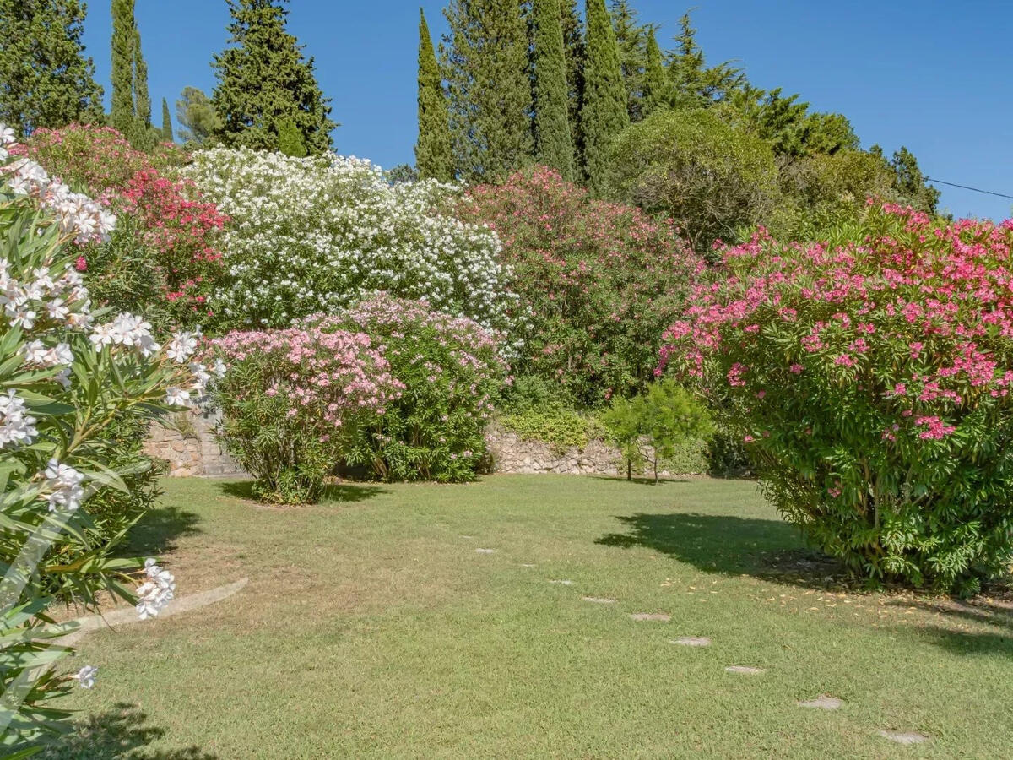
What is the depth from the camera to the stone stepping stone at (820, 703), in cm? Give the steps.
Edge pixels: (798, 702), (841, 706)
Physical size across the line of sight ≈ 23.8 cm
Apparent size = √((841 − 798)² + (706 − 702)²) = 43 px
Focal length ≈ 790 px
Distance from the camera = focal length × physical size / apparent size = 790 × 23.8 / 43 = 437.3 cm
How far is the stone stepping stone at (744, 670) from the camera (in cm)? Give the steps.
Edge pixels: (724, 668), (763, 671)
Physical size across the line of sight ≈ 24.1 cm
Apparent size = √((763 − 724)² + (671 − 668)²) = 39 px
Distance from the camera = focal length × physical size / apparent size = 790 × 24.1 / 39 = 488.2 cm
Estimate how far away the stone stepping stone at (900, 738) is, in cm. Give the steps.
Edge pixels: (879, 735), (926, 739)
Physical size across the line of sight ≈ 23.3 cm
Apparent size = √((926 − 879)² + (739 − 735)²) = 47 px
Distance from the camera = focal length × physical size / apparent size = 790 × 23.3 / 47 = 391.6 cm
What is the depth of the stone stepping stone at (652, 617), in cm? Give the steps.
Edge pixels: (630, 617), (670, 617)
Physical size across the line of sight ≈ 30.8 cm
Apparent size = 670 − 630 = 40 px
Distance from the camera = focal length × physical size / apparent size = 790 × 30.8 / 40 = 608.3 cm
